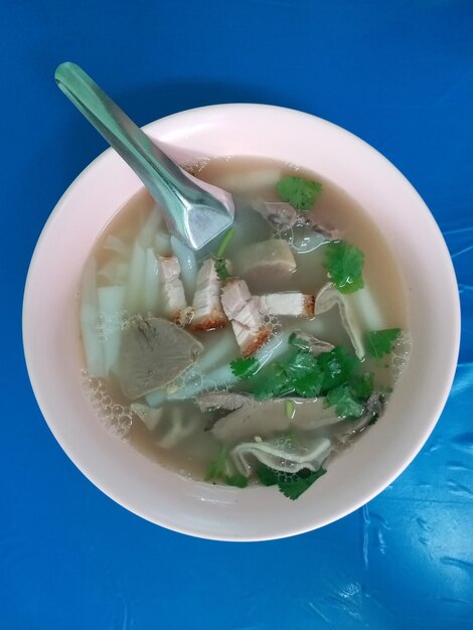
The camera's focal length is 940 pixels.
In reality, between the white meat piece at pixel column 244, row 316 and the gray meat slice at pixel column 272, row 419, the bigger object is the gray meat slice.
The distance from the camera to the white ceramic bowl at pixel column 259, row 500 is 42.9 cm.
The distance from the camera to the gray meat slice at pixel column 272, row 419 is 44.7 cm.
